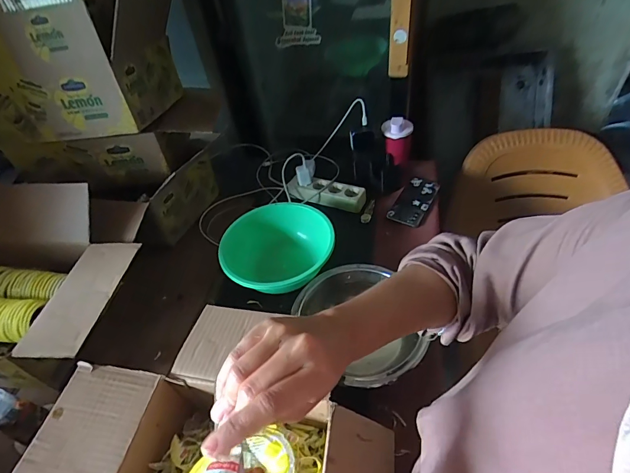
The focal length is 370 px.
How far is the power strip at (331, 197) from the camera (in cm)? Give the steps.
Opposite edges: (287, 184), (366, 202)
True size: about 20.6 cm
Size in pixels = sqrt((366 - 287)^2 + (202 - 184)^2) = 81 px
Distance = focal length * true size / size in pixels = 370 * 20.6 / 81 = 94.1 cm
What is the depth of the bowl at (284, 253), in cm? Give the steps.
Opposite edges: (218, 249), (333, 249)
True size: about 24.4 cm
Size in pixels = 333 - 218 = 115 px
Distance = focal length * true size / size in pixels = 370 * 24.4 / 115 = 78.5 cm
